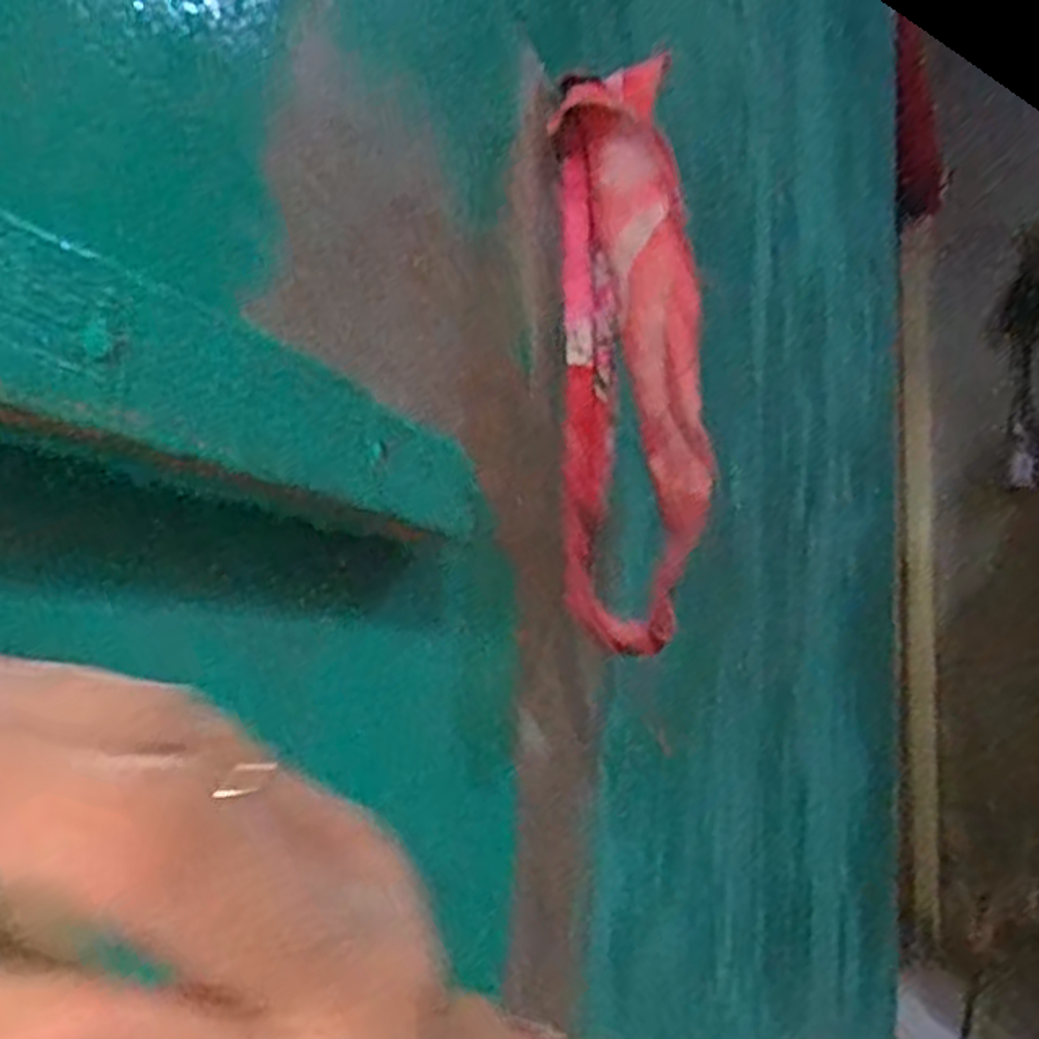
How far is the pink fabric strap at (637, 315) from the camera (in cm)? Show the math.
Endpoints: (626, 67), (644, 657)
Actual span ~ 28.9 cm
Span in pixels = sqrt((644 - 626)**2 + (657 - 67)**2) = 590 px
Focal length ~ 1050 px
Depth = focal length * actual span / span in pixels = 1050 * 28.9 / 590 = 51.4 cm
